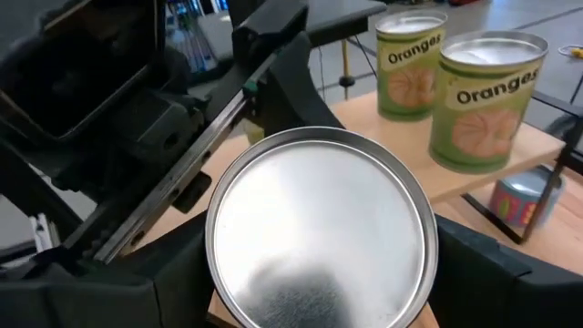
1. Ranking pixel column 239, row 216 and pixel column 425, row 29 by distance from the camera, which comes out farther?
Pixel column 425, row 29
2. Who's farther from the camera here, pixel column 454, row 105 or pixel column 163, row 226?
Pixel column 163, row 226
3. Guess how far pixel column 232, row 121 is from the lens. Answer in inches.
5.0 in
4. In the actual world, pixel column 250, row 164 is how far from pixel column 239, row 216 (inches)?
0.7 in
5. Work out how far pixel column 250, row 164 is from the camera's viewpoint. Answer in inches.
3.8 in
